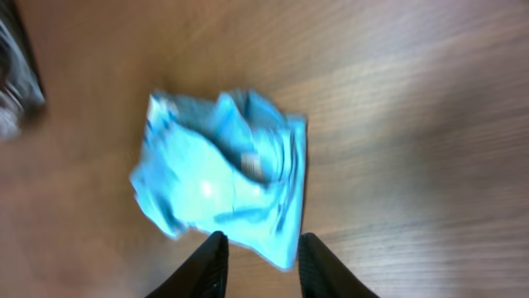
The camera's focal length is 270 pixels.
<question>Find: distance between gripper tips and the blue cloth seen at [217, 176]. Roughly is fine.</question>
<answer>0.21 meters</answer>
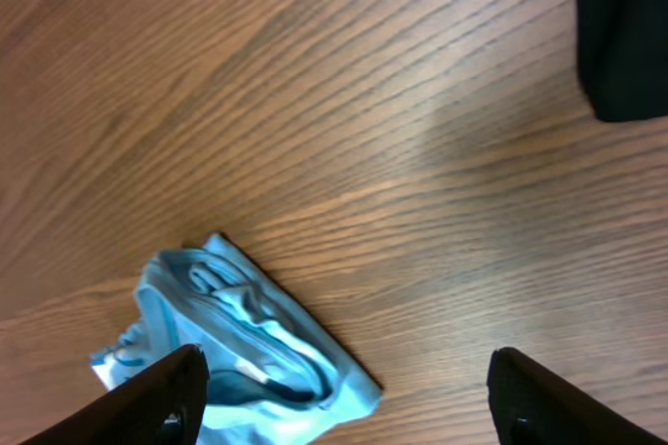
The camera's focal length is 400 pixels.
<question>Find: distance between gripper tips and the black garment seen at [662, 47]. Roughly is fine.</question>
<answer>0.20 meters</answer>
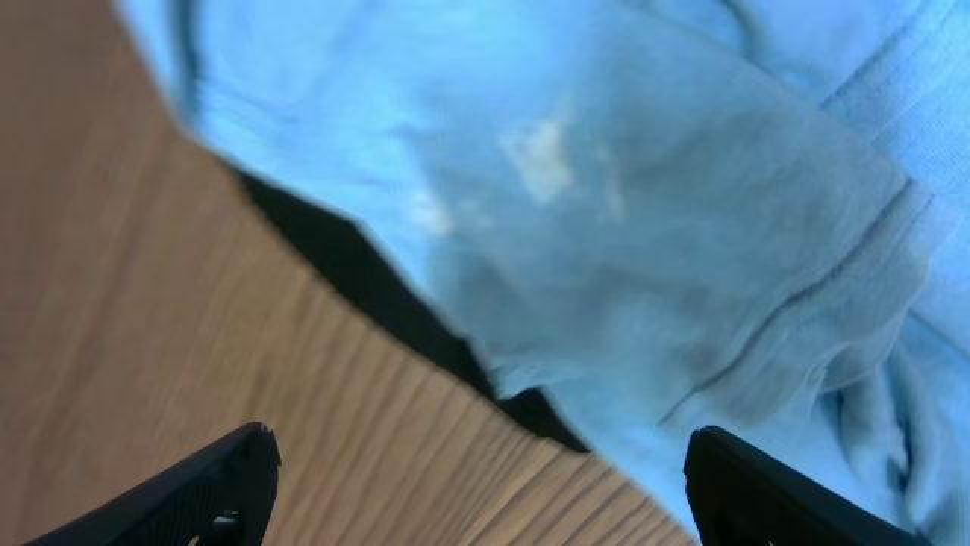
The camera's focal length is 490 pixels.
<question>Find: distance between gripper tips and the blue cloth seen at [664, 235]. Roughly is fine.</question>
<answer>0.08 meters</answer>
